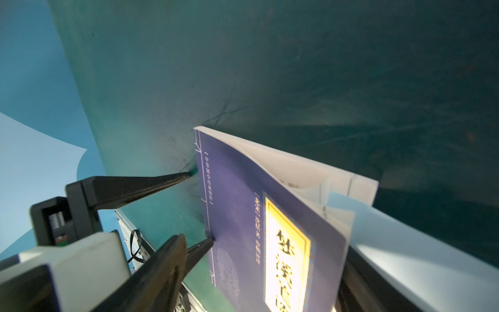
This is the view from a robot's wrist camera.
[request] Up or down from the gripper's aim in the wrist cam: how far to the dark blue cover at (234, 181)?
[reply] Up by 0.9 cm.
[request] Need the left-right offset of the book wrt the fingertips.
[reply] Right by 1.9 cm.
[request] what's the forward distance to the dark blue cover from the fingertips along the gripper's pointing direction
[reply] 4.6 cm.
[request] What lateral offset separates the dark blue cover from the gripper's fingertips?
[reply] Left by 1.2 cm.
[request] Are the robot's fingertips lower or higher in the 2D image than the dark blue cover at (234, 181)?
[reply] Lower.
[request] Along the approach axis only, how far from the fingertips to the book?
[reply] 1.1 cm.
